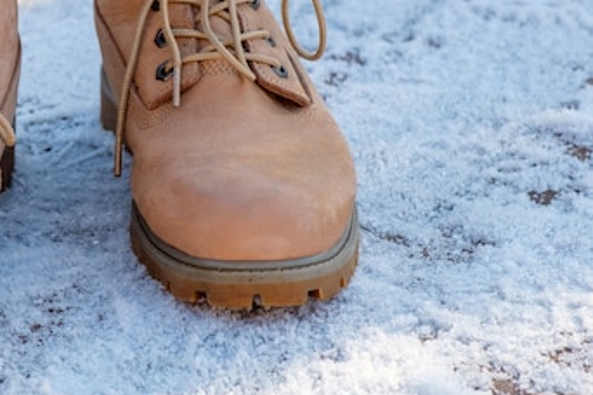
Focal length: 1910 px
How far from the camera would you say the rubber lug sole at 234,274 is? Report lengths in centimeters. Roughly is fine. 92 cm.
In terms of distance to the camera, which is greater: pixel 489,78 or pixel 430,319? Pixel 489,78.
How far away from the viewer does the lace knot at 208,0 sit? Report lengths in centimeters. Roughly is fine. 99 cm.
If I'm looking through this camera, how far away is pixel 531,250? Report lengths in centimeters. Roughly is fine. 98 cm.
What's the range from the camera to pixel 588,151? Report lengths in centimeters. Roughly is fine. 107 cm.
